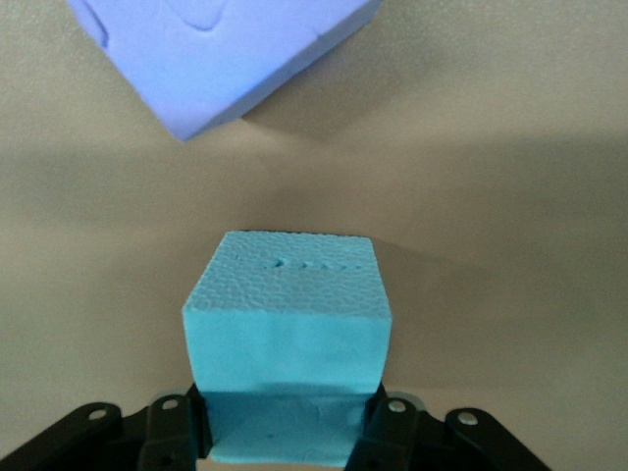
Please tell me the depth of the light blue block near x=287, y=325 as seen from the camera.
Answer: 103 mm
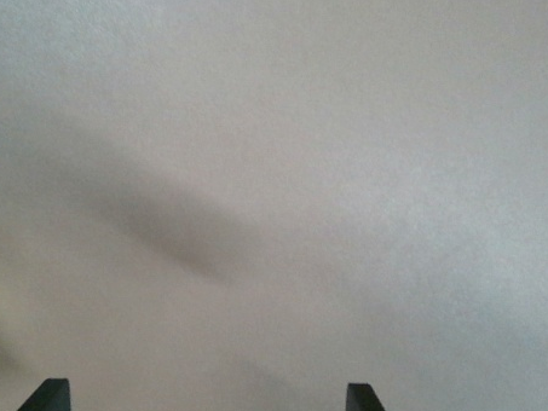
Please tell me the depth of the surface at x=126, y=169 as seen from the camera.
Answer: 235 mm
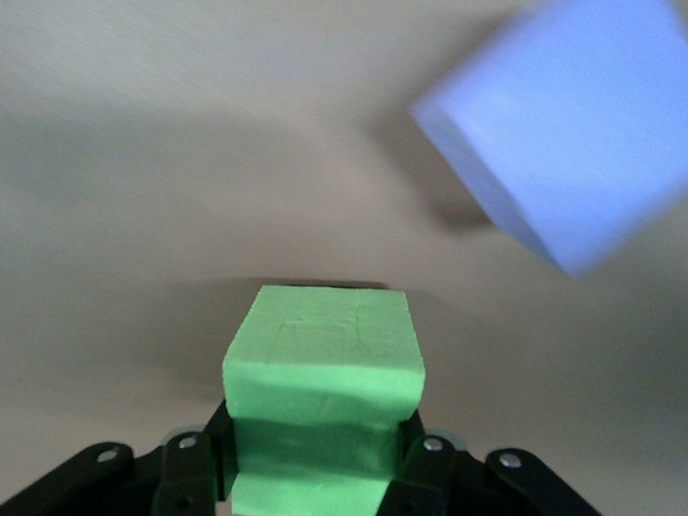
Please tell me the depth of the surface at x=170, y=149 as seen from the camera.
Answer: 171 mm
